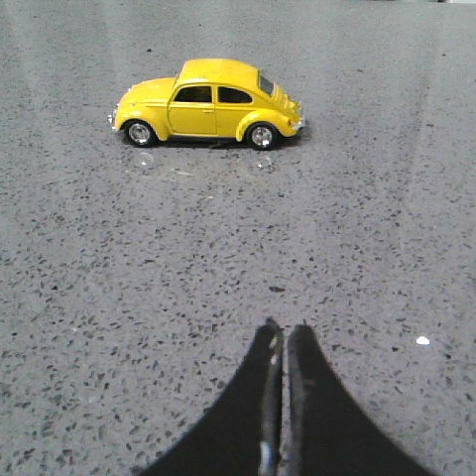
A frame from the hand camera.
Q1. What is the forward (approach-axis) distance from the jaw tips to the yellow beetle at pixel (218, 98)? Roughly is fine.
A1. Approx. 18cm.

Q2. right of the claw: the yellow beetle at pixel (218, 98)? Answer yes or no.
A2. no

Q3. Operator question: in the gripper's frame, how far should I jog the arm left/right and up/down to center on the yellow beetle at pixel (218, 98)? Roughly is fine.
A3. 3cm left and 4cm up.

